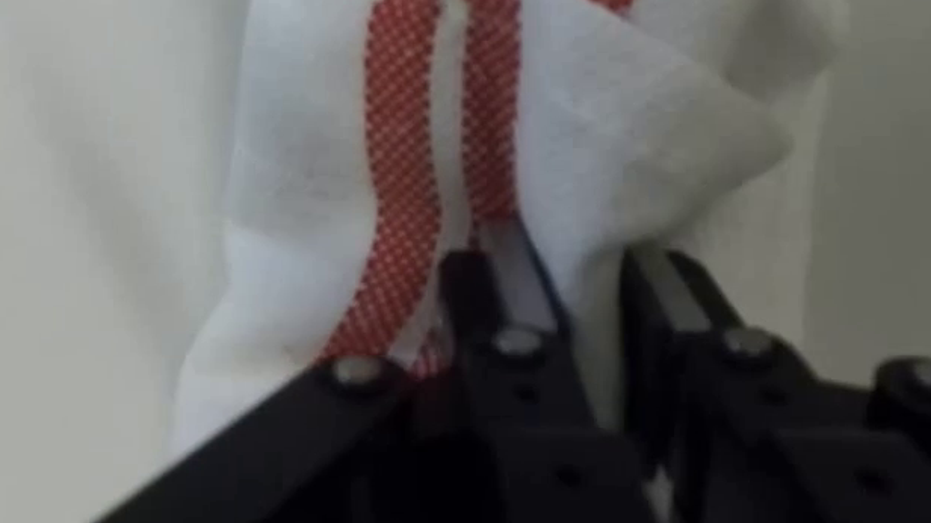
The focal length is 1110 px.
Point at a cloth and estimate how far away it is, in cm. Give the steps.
Location: (293, 112)
Opposite edges: (246, 14), (728, 192)
Size in pixels = sqrt((728 - 246)^2 + (192 - 14)^2) = 514 px
Actual size: about 7.3 cm
Distance from the camera = focal length * actual size / size in pixels = 1110 * 7.3 / 514 = 15.8 cm
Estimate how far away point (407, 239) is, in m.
0.162
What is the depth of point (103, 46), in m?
0.204
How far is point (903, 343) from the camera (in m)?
0.186
